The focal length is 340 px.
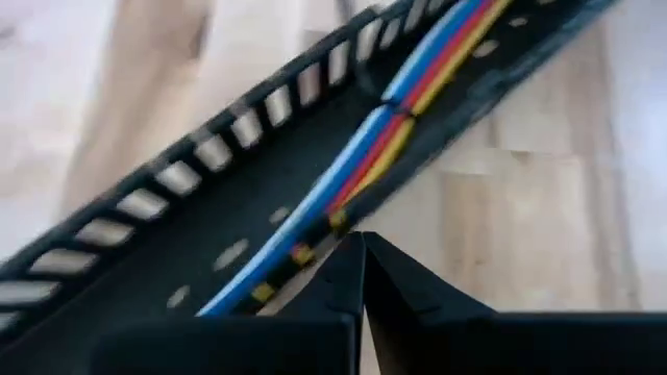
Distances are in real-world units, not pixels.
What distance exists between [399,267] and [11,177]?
6.30 inches

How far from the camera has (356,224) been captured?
5.06 inches

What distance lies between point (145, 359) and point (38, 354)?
0.401ft

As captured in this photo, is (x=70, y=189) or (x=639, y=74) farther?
(x=639, y=74)

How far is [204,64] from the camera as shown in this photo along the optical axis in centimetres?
15.5

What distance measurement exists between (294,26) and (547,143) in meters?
0.133

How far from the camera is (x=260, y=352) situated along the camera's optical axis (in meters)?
0.036

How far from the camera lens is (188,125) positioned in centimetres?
14.7

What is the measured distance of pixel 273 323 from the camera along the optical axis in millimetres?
35

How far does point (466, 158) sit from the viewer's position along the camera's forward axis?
15.3 centimetres

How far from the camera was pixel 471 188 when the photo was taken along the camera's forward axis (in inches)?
5.90

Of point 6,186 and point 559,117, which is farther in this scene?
point 559,117

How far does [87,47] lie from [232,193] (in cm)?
10.1

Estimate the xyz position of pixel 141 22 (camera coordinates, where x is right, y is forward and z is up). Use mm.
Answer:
(-92, 158, 80)

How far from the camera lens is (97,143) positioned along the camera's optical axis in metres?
0.142

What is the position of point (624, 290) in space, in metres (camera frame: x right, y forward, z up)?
(0.120, 0.139, -0.041)
